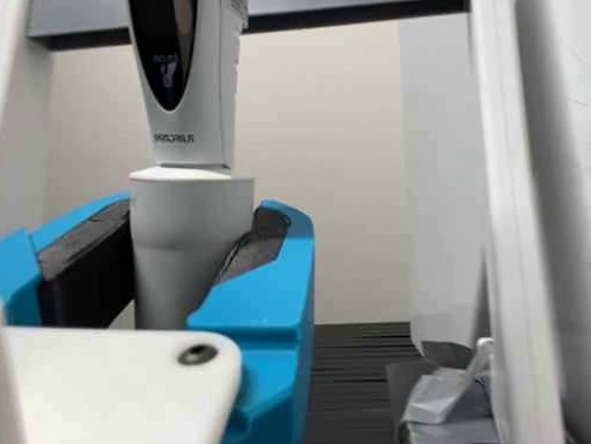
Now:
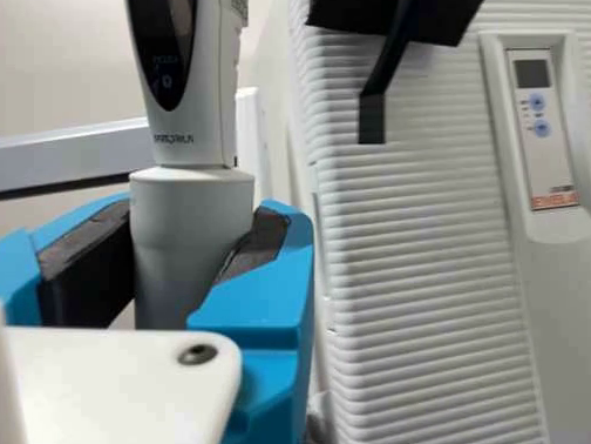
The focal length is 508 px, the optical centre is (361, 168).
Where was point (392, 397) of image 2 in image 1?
out of view
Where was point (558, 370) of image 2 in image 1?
out of view
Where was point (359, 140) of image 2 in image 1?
out of view
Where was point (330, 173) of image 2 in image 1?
out of view
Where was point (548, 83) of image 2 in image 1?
out of view
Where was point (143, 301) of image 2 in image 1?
on the gripper
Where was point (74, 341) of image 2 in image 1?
on the gripper
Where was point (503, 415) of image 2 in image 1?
out of view
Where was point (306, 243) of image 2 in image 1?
on the gripper
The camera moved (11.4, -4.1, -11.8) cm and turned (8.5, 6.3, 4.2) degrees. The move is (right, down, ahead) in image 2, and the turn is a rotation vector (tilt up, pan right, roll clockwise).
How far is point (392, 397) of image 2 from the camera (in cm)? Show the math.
In image 1: out of view, so can't triangulate
Depth by eye ≈ 31.5 cm
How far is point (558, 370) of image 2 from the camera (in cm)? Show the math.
In image 1: out of view, so can't triangulate
Depth by eye ≈ 33.3 cm
